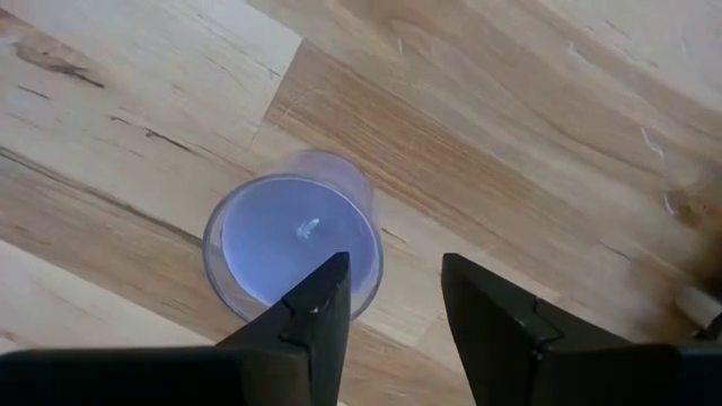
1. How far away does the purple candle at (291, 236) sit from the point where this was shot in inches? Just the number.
4.7
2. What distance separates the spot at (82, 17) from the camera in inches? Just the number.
4.9
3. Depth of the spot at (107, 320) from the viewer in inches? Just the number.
6.5
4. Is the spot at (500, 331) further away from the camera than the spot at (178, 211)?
No
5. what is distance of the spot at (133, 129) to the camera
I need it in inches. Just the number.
5.4
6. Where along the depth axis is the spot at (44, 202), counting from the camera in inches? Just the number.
5.8
